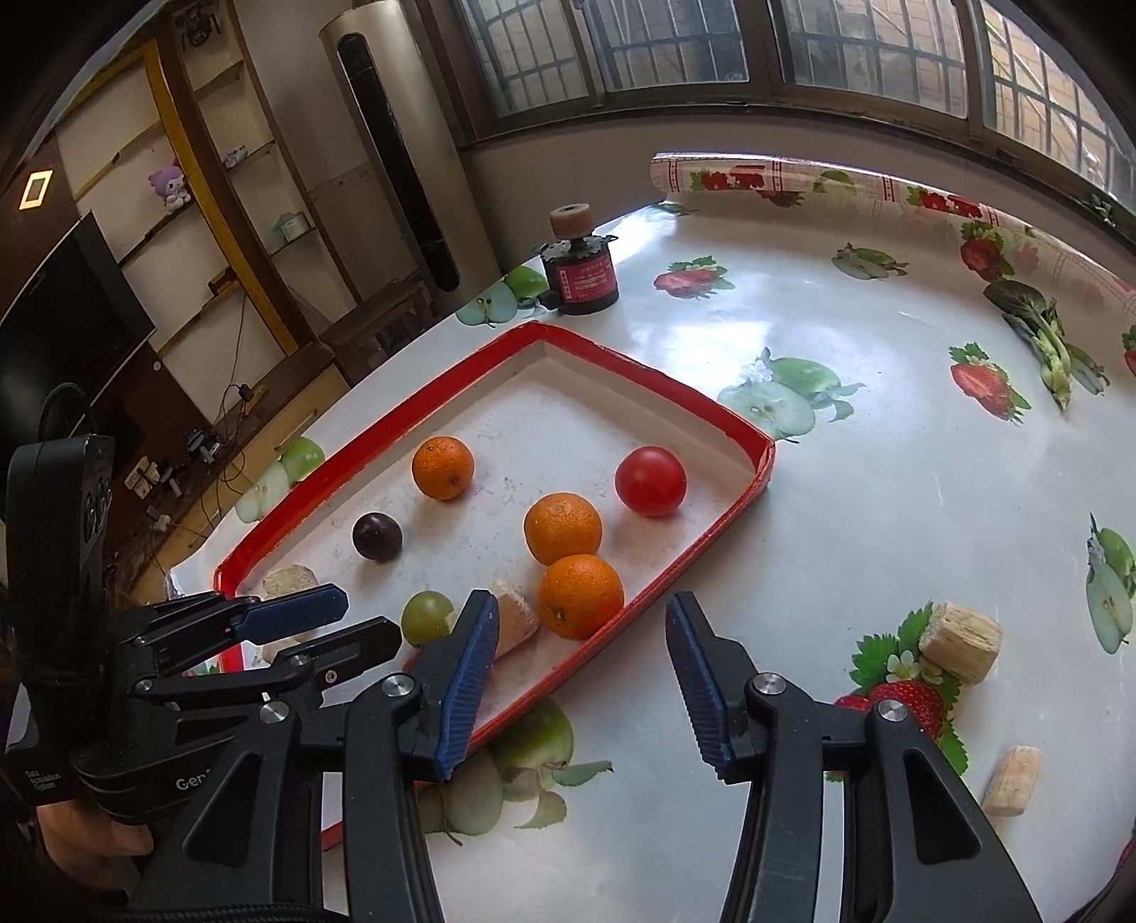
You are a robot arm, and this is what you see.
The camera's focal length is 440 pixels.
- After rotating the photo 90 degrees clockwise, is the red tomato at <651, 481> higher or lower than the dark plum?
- Lower
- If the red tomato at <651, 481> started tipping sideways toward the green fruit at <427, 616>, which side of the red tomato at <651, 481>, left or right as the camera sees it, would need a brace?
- Left
